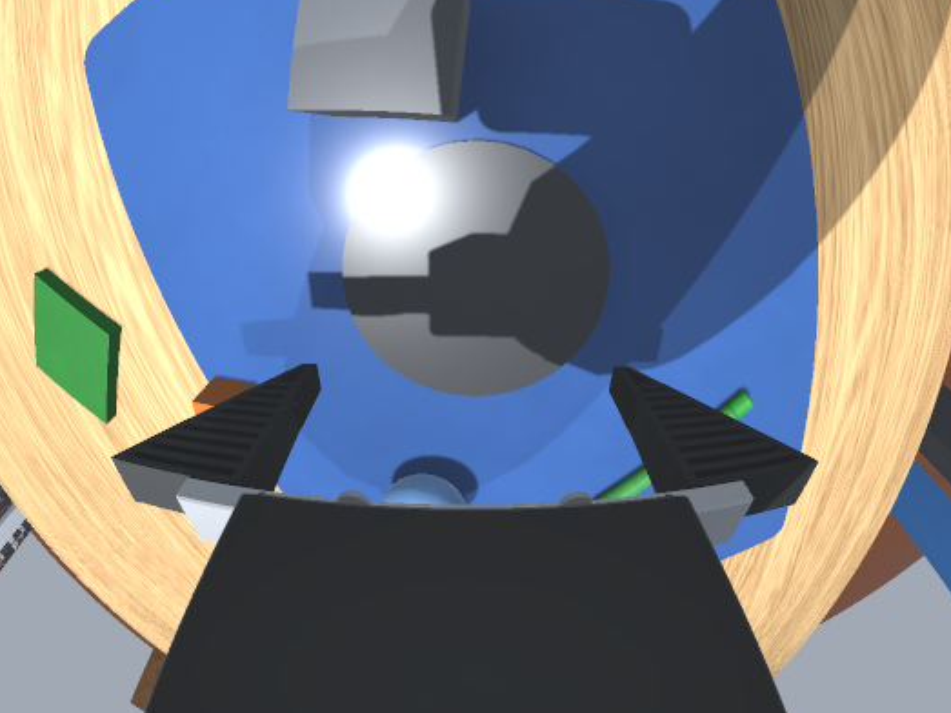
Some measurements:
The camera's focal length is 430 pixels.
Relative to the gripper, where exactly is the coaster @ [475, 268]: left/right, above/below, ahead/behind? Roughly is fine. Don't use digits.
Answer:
right by four millimetres / up by eighteen millimetres / forward by forty-three millimetres
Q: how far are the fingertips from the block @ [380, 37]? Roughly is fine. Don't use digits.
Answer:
ninety millimetres
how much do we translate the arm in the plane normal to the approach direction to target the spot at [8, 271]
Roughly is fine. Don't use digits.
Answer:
left by two hundred seventy-seven millimetres / up by twenty-seven millimetres
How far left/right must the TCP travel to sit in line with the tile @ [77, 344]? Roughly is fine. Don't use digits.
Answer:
left by two hundred one millimetres
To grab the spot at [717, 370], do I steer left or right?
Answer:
right
